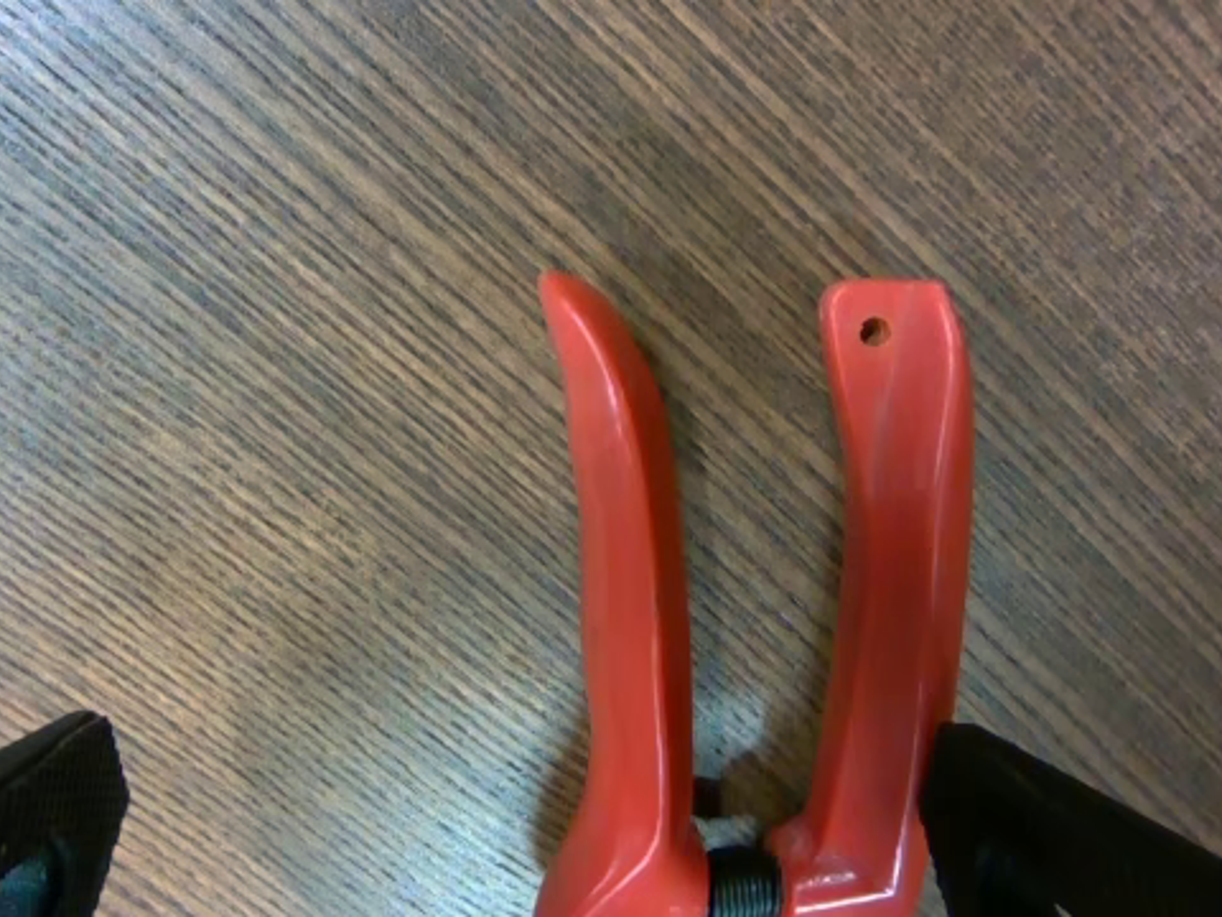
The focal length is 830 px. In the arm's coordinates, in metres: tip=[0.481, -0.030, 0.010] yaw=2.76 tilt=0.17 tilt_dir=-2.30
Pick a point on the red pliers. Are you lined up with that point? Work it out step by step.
Red pliers: at (841, 862)
Where the gripper would land: (510, 665)
Gap right in the picture ~ 0.041 m
Gap up in the picture ~ -0.020 m
Picture right, in the arm's axes = (cos(yaw), sin(yaw)) = (cos(2.76), sin(2.76)) = (-0.928, 0.372)
Picture up, in the arm's axes = (-sin(yaw), cos(yaw)) = (-0.372, -0.928)
Move = gap right * picture right + gap up * picture up = 0.041 * (-0.928, 0.372) + (-0.020) * (-0.372, -0.928) = (-0.031, 0.034) m
Goal = tip + move = (0.481, -0.030) + (-0.031, 0.034) = (0.450, 0.004) m
Length of the move = sqrt((-0.031)**2 + 0.034**2) = 0.046 m
Lined up (within 0.02 m)? 0.046 >= 0.02, so no
